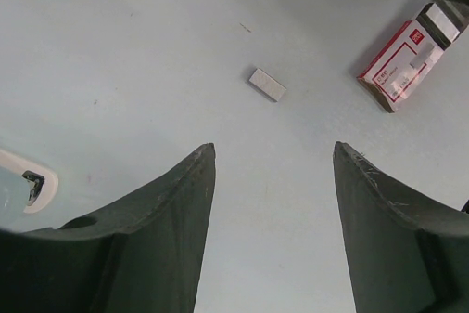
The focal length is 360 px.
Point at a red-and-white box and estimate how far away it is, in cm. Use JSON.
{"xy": [411, 55], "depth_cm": 29.4}
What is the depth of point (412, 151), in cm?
30.4
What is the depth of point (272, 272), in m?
0.272
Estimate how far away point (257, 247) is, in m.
0.270
